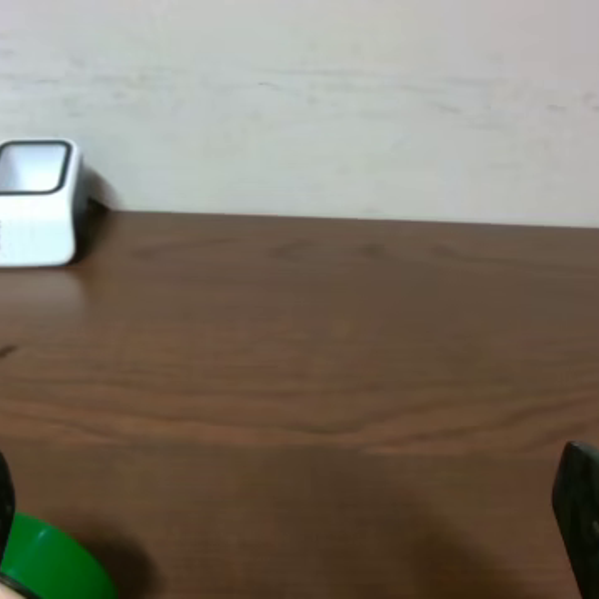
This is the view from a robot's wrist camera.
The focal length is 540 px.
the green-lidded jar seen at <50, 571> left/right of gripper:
left
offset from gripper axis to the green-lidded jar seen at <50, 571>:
0.079 metres left, 0.096 metres down
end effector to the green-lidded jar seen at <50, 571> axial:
0.060 metres
